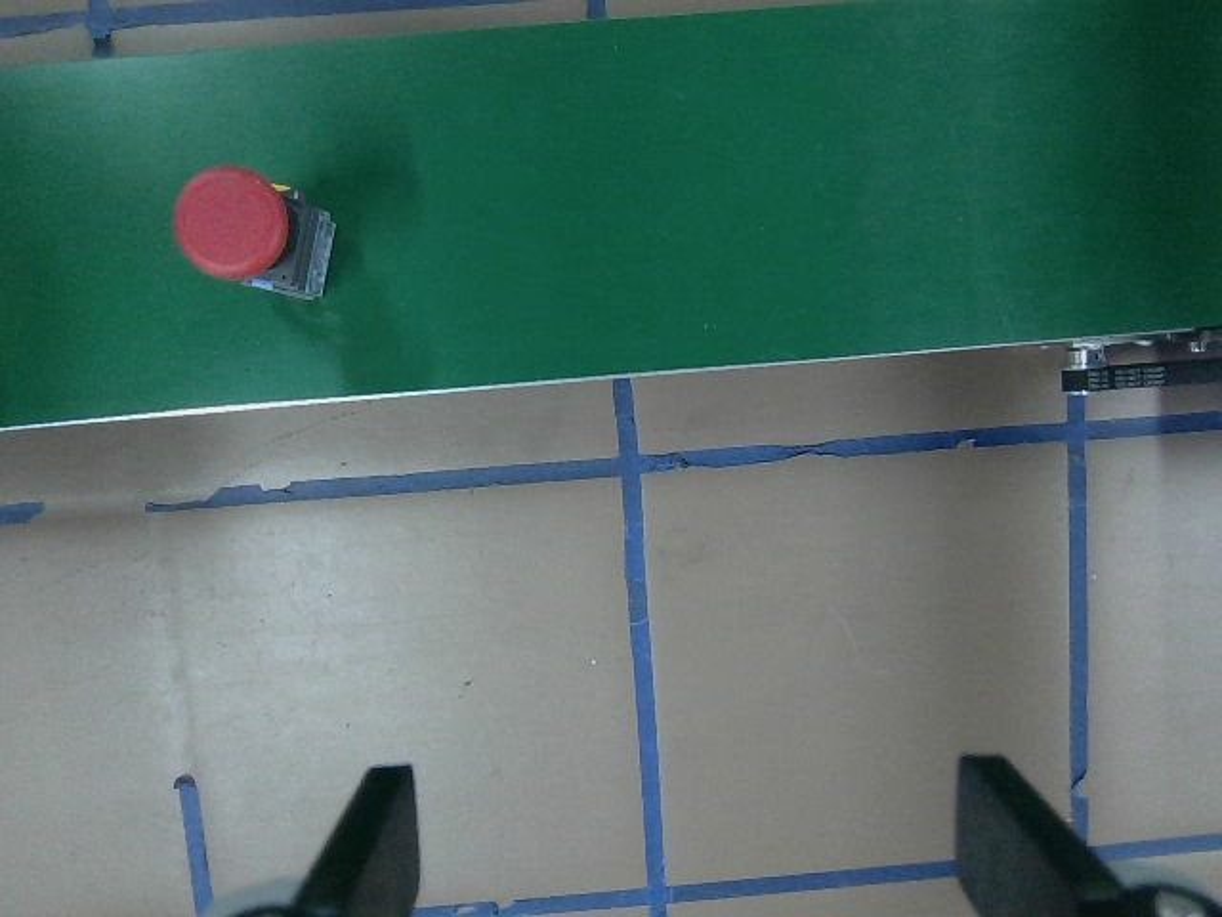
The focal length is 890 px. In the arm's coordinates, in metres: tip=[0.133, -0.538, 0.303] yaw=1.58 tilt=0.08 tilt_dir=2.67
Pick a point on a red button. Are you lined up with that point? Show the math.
Red button: pixel (235, 224)
Going straight down, the gripper lands at: (619, 544)
Offset right in the picture ≈ -0.138 m
Offset up in the picture ≈ 0.136 m
Picture right, in the arm's axes = (cos(yaw), sin(yaw)) = (cos(1.58), sin(1.58)) = (-0.009, 1.000)
Picture up, in the arm's axes = (-sin(yaw), cos(yaw)) = (-1.000, -0.009)
Move = offset right × picture right + offset up × picture up = -0.138 × (-0.009, 1.000) + 0.136 × (-1.000, -0.009) = (-0.135, -0.139) m
New position = tip + move = (0.133, -0.538) + (-0.135, -0.139) = (-0.002, -0.677) m
Length of the move = √((-0.135)² + (-0.139)²) = 0.194 m
Lined up (within 0.02 m)? 0.194 ≥ 0.02, so no
